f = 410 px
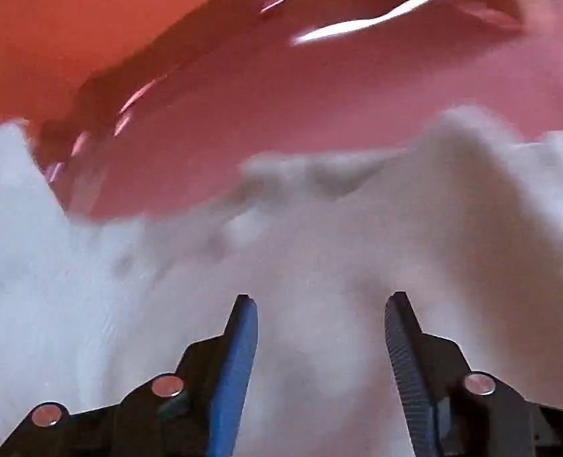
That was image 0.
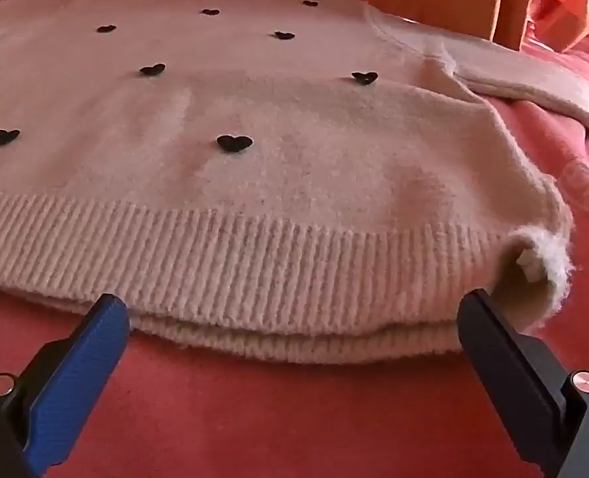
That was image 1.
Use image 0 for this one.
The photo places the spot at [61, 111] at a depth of 0.46 m.
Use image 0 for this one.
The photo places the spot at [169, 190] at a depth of 0.36 m.
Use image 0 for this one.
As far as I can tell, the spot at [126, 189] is 0.41 m from the camera.
